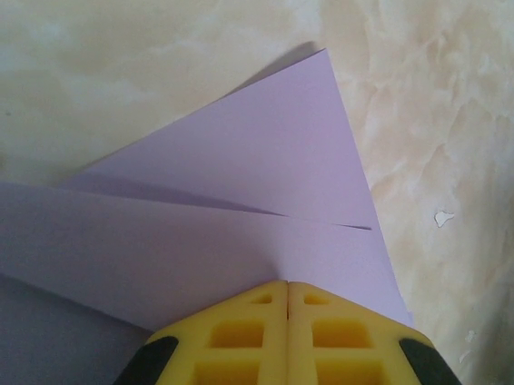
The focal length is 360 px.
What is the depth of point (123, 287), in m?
0.070
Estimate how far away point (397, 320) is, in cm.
13.2
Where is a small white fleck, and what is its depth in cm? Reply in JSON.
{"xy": [440, 217], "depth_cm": 14.8}
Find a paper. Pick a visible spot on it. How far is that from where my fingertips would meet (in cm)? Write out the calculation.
Where the fingertips would meet: at (287, 300), depth ≈ 9.4 cm
Paper: at (245, 194), depth ≈ 8.6 cm
Forward = object depth − fingertip depth = 8.6 − 9.4 = -0.8 cm
Right of the fingertips ≈ -1.0 cm
Down from the fingertips ≈ -2.8 cm
Total distance = √(forward² + right² + down²) = √((-0.8)² + (-1.0)² + (-2.8)²) = 3.1 cm
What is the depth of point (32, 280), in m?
0.061
